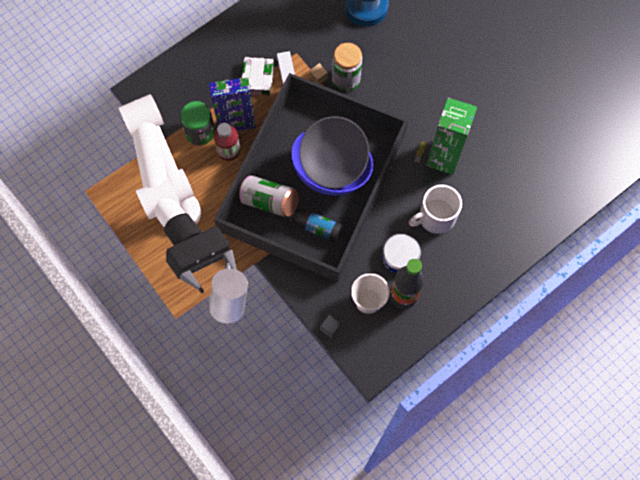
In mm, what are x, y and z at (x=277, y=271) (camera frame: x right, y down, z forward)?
(-95, 71, 2070)

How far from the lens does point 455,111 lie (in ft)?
6.440

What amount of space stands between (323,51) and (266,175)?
356 mm

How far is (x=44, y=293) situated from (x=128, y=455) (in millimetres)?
605

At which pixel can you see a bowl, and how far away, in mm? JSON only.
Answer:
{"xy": [334, 152], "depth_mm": 2093}

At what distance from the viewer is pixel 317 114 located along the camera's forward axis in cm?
219.3

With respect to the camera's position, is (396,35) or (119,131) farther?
(119,131)

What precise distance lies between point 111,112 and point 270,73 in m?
1.206

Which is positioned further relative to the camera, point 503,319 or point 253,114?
point 253,114

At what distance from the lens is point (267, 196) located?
2031 mm

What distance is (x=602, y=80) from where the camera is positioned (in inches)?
87.85

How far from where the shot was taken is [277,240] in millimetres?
2090

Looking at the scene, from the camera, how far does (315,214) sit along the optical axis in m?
2.072

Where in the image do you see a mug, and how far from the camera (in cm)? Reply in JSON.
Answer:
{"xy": [438, 209], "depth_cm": 211.6}

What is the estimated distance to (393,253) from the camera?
6.720ft

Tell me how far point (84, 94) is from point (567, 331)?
1845 mm

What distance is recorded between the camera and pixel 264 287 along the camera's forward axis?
3.033m

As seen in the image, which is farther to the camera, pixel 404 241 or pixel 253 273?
pixel 253 273

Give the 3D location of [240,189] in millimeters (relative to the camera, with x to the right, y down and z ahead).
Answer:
(-178, -113, 2064)
